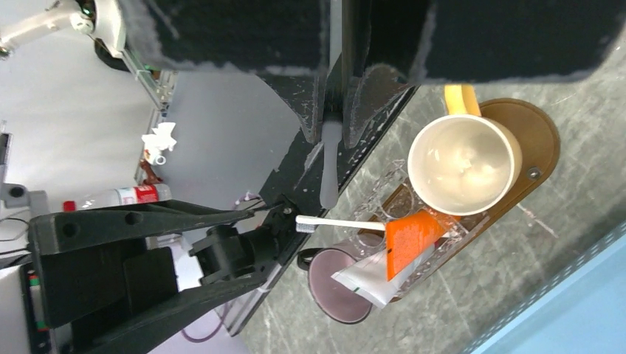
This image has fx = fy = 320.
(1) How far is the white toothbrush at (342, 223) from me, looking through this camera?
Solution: 340 millimeters
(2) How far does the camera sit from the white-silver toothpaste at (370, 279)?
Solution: 264 millimeters
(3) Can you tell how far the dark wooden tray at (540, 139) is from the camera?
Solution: 297 millimeters
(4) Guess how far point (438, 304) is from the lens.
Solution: 407 millimeters
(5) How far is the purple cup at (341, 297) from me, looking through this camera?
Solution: 395 millimeters
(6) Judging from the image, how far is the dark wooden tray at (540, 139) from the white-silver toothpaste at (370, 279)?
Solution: 208 millimeters
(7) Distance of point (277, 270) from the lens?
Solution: 596 millimeters
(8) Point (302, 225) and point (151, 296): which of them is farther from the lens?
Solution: point (302, 225)
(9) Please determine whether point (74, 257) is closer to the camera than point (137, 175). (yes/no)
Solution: yes
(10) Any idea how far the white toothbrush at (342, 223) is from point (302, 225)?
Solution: 43 millimeters
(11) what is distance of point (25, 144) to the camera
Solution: 1078 millimeters
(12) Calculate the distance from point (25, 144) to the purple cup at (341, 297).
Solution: 1254 millimeters
